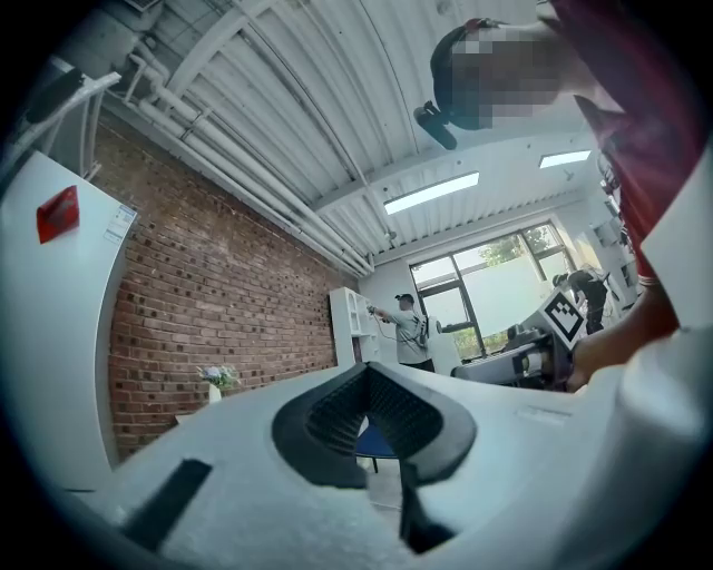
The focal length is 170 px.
From this vantage point, how far off is the spot at pixel (x=328, y=257) in m?
=> 2.82 m
Give the depth of the spot at pixel (x=271, y=177) relative to the camera. (in m)
=> 1.27 m
Camera-wise, the spot at pixel (x=341, y=140) or the spot at pixel (x=449, y=257), which is closer?
=> the spot at pixel (x=341, y=140)
depth from camera for the spot at pixel (x=207, y=304)
(in m)
=> 0.95 m
At what distance from the camera does the spot at pixel (x=230, y=203) appear in m?
=> 1.30 m
